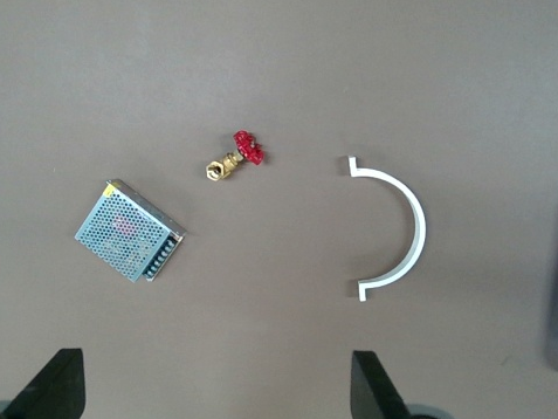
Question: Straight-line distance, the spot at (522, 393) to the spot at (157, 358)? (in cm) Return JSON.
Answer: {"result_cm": 53}

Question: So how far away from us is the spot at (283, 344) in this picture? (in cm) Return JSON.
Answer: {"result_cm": 68}

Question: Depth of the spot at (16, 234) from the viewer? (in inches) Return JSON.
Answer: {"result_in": 27}

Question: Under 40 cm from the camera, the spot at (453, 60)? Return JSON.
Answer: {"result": false}

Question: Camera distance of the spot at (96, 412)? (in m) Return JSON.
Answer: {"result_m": 0.72}

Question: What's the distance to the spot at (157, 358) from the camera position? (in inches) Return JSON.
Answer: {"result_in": 27}

